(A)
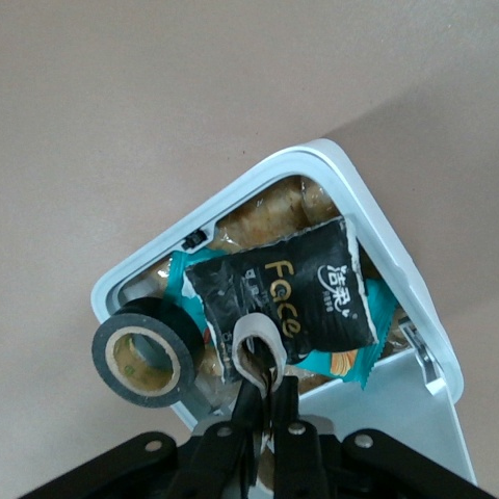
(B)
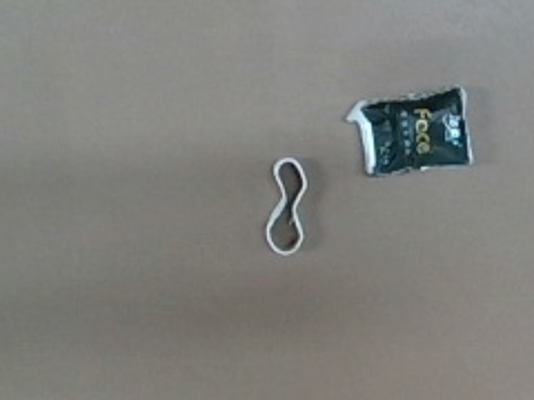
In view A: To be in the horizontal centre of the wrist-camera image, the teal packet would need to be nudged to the left.
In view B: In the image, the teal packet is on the right.
